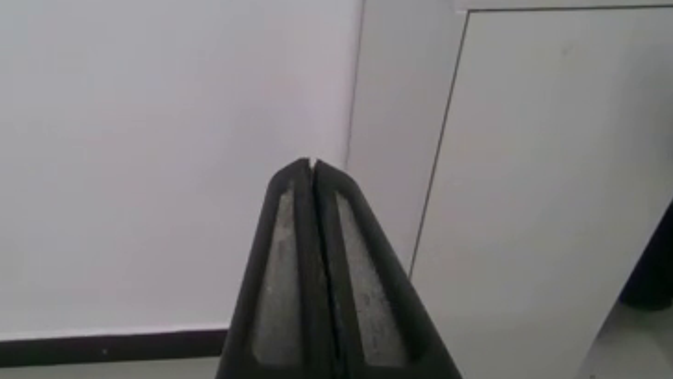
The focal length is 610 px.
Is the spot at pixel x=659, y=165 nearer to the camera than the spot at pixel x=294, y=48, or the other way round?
spot at pixel x=659, y=165
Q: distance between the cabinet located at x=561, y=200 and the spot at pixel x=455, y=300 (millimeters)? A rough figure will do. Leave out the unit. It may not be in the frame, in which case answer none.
162
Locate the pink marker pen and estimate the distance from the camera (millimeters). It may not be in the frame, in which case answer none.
none
